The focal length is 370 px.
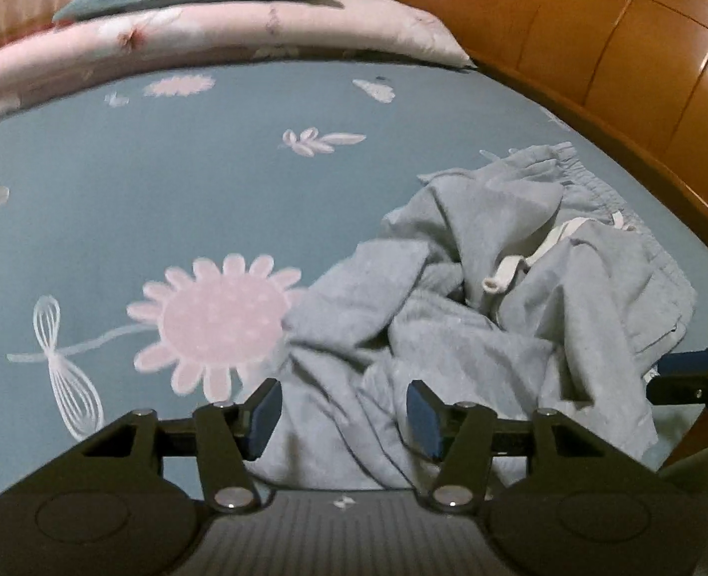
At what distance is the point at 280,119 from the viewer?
505mm

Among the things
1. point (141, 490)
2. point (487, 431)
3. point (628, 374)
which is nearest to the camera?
point (141, 490)

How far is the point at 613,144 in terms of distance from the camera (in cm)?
67.2

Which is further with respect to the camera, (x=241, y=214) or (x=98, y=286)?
(x=241, y=214)

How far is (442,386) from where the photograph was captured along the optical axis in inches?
7.65

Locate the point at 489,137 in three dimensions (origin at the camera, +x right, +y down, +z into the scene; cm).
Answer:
(23.7, -26.4, 58.5)

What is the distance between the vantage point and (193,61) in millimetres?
695

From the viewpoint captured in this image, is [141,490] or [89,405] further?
[89,405]

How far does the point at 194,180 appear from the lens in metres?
0.374

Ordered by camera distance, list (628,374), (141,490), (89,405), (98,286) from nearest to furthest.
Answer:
1. (141,490)
2. (628,374)
3. (89,405)
4. (98,286)

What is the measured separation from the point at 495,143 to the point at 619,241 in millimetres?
300

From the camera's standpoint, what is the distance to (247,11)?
2.155 feet

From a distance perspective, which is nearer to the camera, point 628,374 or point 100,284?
point 628,374

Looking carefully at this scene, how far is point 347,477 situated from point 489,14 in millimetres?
1294

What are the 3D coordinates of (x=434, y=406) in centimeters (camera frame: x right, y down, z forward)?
(2.7, 3.9, 11.7)

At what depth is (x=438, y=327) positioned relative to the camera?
0.216 meters

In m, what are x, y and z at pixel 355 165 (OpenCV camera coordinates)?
(0.003, -0.148, 0.432)

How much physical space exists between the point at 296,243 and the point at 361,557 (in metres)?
0.294

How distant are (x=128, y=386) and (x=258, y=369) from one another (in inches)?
3.57

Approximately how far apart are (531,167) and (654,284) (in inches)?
9.31

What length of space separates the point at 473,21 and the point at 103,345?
1331 millimetres

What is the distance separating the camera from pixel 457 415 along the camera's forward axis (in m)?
0.106

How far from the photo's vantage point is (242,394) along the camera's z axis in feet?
0.722
